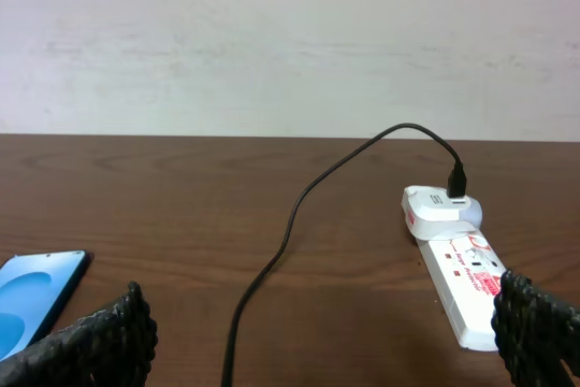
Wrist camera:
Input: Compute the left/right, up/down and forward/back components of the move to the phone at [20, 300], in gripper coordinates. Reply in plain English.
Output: Using the gripper's own axes, the move from the fingertips to the phone at [20, 300] is 25 cm to the left, 13 cm down and 15 cm forward.
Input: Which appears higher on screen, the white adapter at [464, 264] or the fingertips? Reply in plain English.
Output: In the image, the white adapter at [464, 264] appears higher than the fingertips.
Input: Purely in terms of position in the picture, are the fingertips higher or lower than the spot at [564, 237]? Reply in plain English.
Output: The fingertips are lower in the picture.
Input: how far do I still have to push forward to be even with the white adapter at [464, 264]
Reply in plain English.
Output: To be level with the white adapter at [464, 264], the gripper must still advance 19 cm.
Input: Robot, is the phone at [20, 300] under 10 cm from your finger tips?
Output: no
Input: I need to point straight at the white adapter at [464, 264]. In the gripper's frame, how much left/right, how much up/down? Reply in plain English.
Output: To center the white adapter at [464, 264] on the tool axis, the gripper moves 13 cm to the right and 12 cm down.
